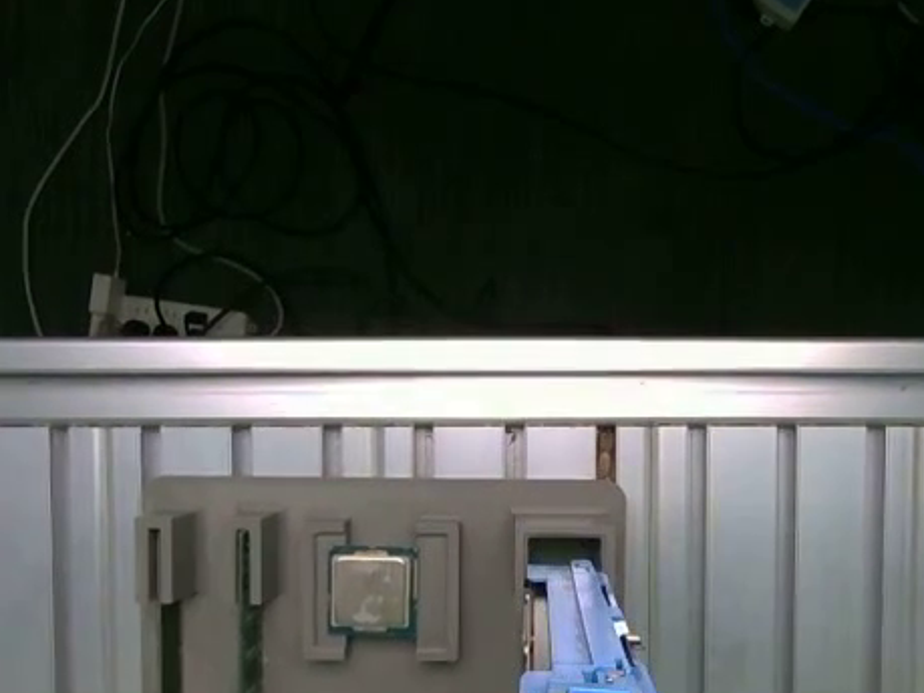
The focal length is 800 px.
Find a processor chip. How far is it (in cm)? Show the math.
Pixel: (371, 579)
Endpoints: (371, 548), (371, 633)
Size in pixels = 633 - 548 = 85 px
True size ~ 3.5 cm
Depth = focal length * true size / size in pixels = 800 * 3.5 / 85 = 32.9 cm
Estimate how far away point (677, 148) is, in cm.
117.0
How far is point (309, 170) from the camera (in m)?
1.165
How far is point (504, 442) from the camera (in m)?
0.349
